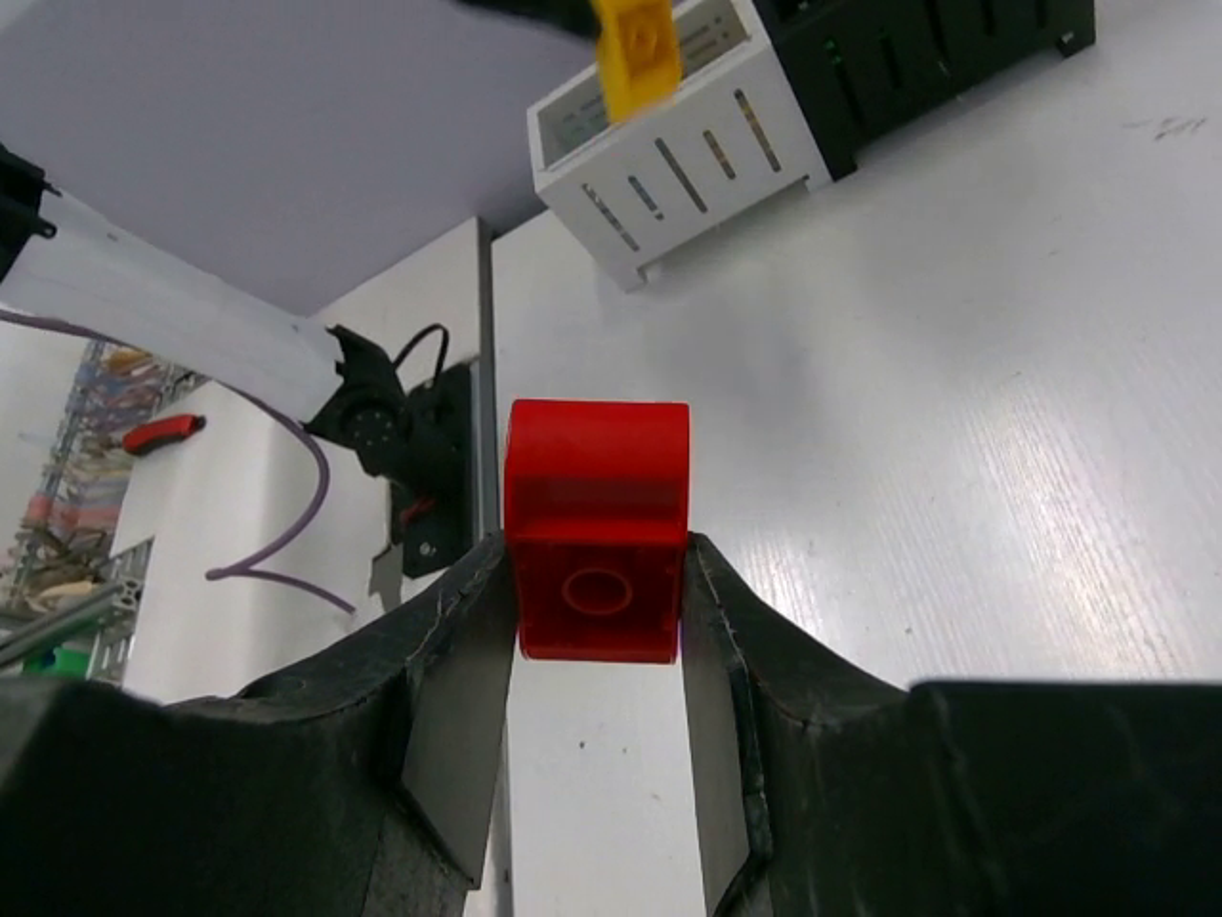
[request] Is the breadth of the red plastic brick at (596,478) smaller than 2 cm? Answer yes or no.
[reply] No.
[request] Please tell me the depth of the black slatted bin at (917,58) as seen from the camera.
[reply] 49.4 cm.
